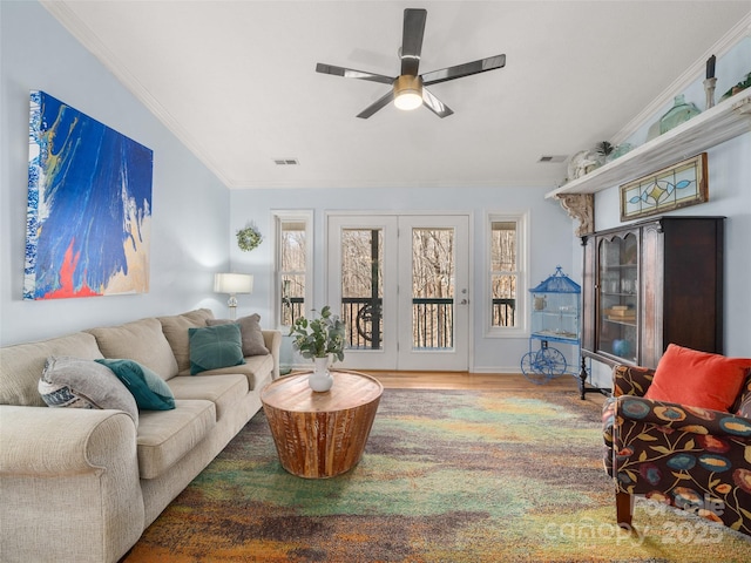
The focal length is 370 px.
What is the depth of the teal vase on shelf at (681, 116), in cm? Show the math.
Edges: (658, 130), (698, 108)
Physical size ≈ 32.0 cm
Apparent size = √((698 − 658)² + (130 − 108)²) = 46 px
Distance from the camera = focal length × physical size ÷ apparent size = 370 × 32.0 ÷ 46 = 257.4 cm
